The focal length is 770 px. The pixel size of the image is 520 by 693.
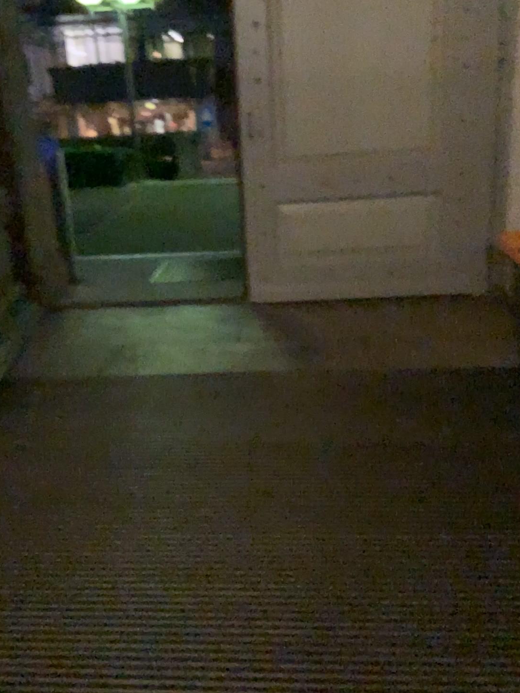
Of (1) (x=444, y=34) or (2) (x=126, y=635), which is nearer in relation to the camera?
(2) (x=126, y=635)

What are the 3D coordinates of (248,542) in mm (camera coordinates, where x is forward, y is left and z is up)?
(2533, 40, -643)

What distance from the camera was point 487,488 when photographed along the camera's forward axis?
109 inches

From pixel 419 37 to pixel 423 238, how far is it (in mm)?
1172

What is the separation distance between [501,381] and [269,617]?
195 centimetres

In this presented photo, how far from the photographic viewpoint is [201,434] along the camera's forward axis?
10.8ft

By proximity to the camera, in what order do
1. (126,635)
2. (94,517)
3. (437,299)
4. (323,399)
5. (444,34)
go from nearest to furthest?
(126,635) < (94,517) < (323,399) < (444,34) < (437,299)

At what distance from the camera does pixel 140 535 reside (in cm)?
260

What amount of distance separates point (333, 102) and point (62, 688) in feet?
11.9

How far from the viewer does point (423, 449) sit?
3.08m

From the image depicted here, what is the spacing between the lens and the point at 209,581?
2342mm

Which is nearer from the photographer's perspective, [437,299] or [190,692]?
[190,692]

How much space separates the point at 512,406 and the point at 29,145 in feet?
10.5

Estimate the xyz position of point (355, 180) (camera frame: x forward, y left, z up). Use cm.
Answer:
(472, -59, 102)

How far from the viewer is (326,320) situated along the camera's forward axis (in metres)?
4.68

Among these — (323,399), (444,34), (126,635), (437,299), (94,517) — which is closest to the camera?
(126,635)

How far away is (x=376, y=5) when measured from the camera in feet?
14.4

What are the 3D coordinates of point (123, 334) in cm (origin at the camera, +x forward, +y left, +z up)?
(463, 83, 7)

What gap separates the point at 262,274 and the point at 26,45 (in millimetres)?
2066

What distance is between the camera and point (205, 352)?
168 inches

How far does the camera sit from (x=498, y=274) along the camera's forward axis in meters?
4.85

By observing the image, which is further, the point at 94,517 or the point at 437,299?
the point at 437,299

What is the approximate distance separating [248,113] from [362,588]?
10.6ft
